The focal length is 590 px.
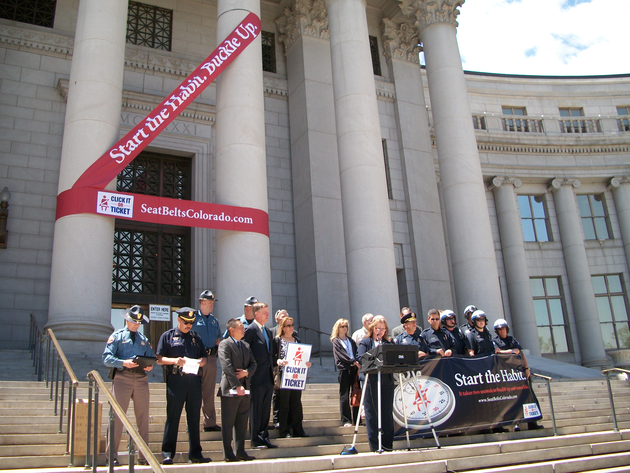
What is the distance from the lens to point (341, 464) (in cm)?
696

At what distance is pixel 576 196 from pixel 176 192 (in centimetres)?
1857

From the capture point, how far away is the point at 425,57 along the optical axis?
19.9 meters

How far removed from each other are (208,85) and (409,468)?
12796 millimetres

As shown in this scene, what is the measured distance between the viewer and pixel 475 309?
10.9 meters

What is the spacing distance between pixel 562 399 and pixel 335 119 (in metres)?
11.4

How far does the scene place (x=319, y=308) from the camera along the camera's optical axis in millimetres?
17781

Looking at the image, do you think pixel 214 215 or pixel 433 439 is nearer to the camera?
pixel 433 439

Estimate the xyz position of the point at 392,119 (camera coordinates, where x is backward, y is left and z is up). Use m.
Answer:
(-22.19, -2.90, 4.38)

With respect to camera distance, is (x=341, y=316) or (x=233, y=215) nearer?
(x=233, y=215)

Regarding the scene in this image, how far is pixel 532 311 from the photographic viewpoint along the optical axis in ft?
79.2

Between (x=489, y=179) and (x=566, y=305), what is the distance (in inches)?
252

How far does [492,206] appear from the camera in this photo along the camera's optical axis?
26.2 metres

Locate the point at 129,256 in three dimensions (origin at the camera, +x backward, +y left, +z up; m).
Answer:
(-17.39, 5.46, -0.59)

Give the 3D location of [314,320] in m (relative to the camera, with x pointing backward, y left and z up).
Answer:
(-17.89, 0.00, -2.55)

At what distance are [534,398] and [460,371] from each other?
172 cm

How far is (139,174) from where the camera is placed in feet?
60.0

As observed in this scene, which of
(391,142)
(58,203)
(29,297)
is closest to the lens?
(58,203)

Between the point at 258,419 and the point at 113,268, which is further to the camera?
the point at 113,268

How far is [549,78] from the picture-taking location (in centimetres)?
2919

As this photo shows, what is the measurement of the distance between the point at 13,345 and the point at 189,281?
5091 millimetres

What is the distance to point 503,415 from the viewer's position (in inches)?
377

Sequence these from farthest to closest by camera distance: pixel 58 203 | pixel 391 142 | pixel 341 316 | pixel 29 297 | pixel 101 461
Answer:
pixel 391 142
pixel 341 316
pixel 29 297
pixel 58 203
pixel 101 461
